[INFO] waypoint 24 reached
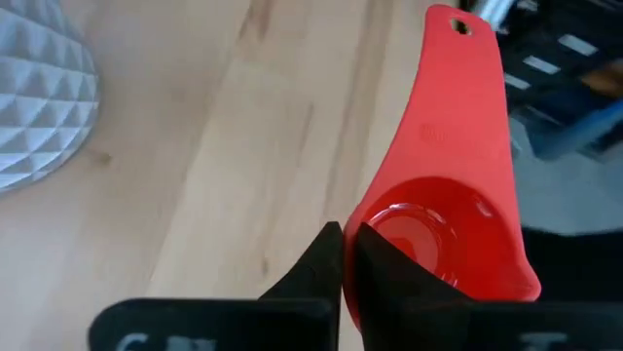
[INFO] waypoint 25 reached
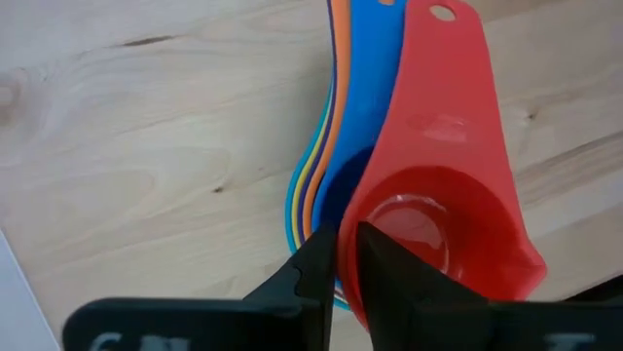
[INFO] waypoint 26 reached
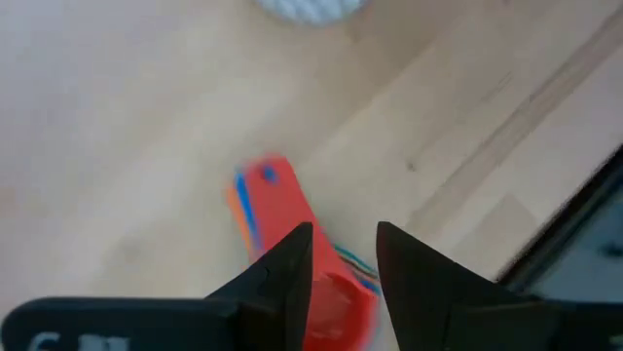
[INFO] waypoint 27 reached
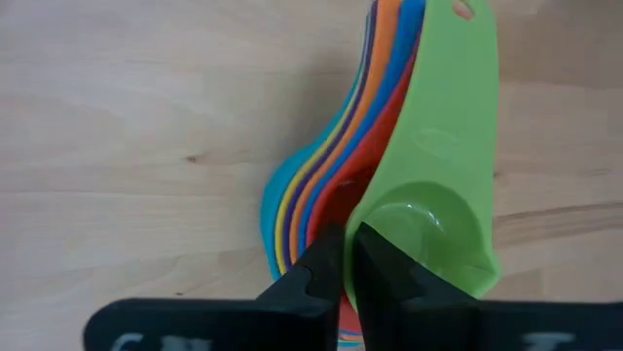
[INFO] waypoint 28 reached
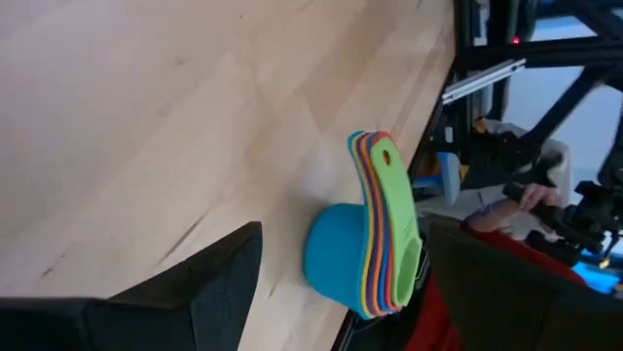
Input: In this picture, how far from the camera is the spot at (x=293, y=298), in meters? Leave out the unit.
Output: 0.255
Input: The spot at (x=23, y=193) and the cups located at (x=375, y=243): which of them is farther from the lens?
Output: cups located at (x=375, y=243)
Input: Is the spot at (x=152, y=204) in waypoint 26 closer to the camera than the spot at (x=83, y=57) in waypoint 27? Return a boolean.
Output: false
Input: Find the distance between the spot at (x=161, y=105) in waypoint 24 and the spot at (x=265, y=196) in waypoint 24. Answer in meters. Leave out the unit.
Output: 0.094
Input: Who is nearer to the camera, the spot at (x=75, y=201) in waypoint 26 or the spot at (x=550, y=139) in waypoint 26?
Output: spot at (x=75, y=201) in waypoint 26
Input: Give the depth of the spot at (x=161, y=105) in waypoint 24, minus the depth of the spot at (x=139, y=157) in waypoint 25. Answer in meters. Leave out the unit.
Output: 0.029
